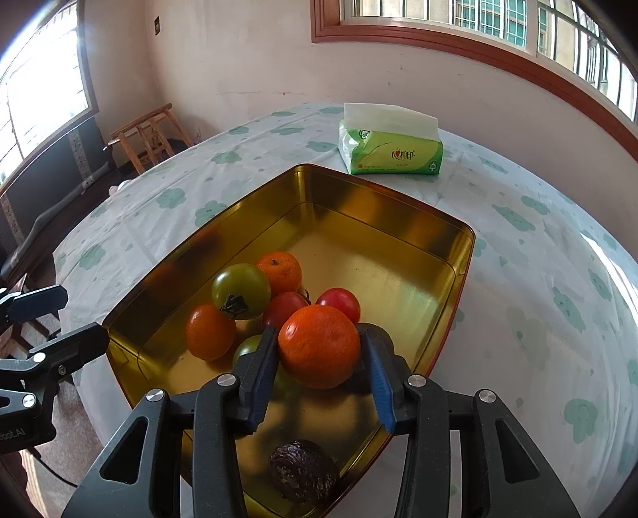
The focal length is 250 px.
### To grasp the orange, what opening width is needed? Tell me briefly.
Around 3.9 cm, I'd say.

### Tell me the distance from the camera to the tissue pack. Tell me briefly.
27.2 cm.

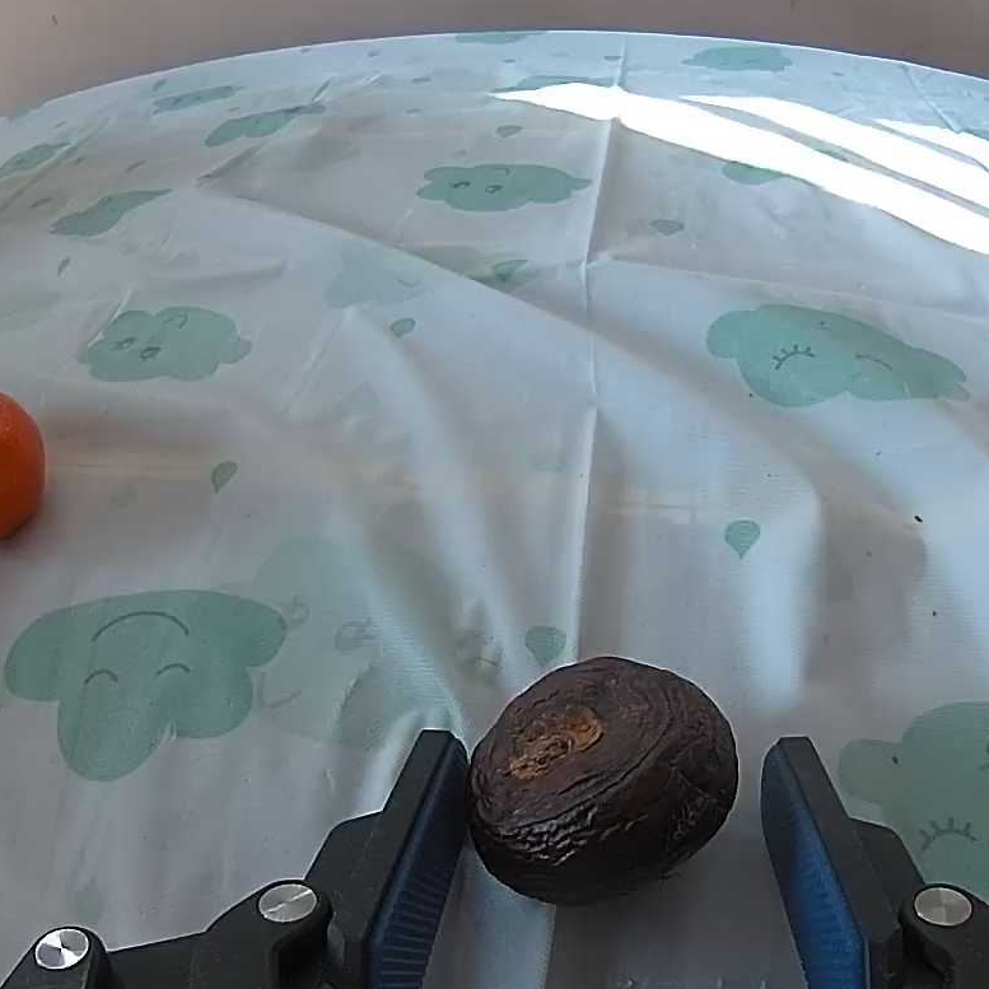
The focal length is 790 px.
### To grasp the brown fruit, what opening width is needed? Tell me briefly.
Around 3.9 cm, I'd say.

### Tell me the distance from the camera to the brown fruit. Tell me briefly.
9.8 cm.

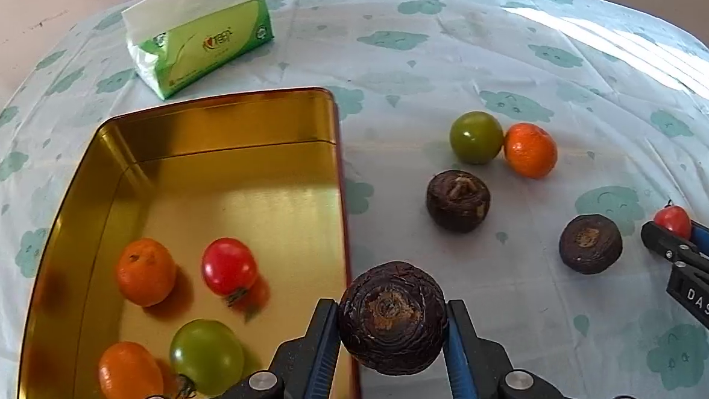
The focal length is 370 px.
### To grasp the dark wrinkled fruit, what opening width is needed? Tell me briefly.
Around 3.4 cm, I'd say.

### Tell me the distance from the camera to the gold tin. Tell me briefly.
17.2 cm.

